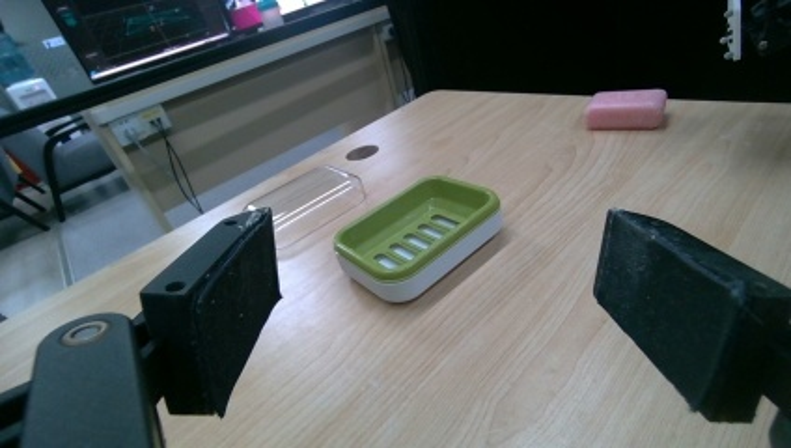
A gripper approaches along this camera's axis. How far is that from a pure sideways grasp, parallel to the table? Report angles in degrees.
About 33°
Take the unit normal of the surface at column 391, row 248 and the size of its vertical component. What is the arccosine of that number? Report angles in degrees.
About 0°
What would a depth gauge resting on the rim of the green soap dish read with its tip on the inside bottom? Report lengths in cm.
About 2.7 cm
